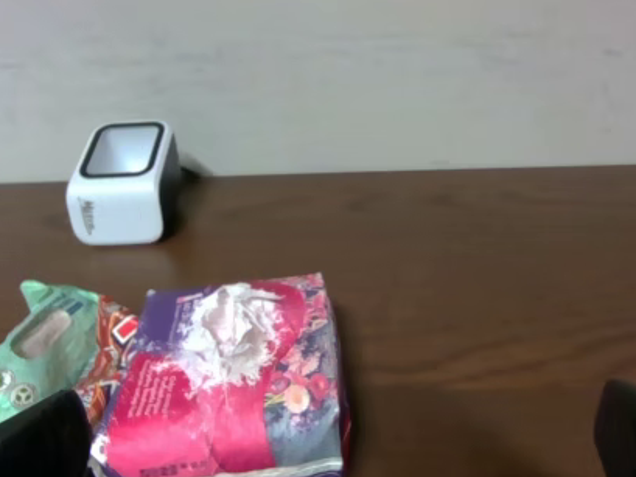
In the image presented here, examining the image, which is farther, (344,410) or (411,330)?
(411,330)

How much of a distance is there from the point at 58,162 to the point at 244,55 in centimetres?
26.9

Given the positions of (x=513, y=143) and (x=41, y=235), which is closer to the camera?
(x=41, y=235)

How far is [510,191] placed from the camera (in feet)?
1.788

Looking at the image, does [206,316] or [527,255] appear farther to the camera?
[527,255]

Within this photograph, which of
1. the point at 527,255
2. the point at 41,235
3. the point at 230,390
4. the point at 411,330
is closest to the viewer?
the point at 230,390

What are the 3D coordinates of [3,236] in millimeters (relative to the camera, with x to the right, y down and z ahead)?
(-320, -1, 521)

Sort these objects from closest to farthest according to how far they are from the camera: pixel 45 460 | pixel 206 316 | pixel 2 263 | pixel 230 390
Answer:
1. pixel 45 460
2. pixel 230 390
3. pixel 206 316
4. pixel 2 263

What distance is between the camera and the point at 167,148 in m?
0.500

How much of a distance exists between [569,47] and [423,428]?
1.452 ft

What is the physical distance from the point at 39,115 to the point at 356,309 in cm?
45.1

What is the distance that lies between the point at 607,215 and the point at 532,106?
150mm

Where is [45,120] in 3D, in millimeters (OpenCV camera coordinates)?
(-314, -136, 592)

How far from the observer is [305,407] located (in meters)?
0.238

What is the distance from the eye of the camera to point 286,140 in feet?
1.941

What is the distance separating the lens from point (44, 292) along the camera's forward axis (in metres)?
0.347

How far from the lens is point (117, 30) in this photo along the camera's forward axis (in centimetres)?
53.7

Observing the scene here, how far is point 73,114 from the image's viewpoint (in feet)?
1.925

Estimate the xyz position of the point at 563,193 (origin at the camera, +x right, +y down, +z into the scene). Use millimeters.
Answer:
(264, -48, 534)

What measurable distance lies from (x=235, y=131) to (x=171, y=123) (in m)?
0.073

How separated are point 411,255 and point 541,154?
0.257m

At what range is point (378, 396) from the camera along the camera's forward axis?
310 mm

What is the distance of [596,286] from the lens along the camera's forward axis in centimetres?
39.2
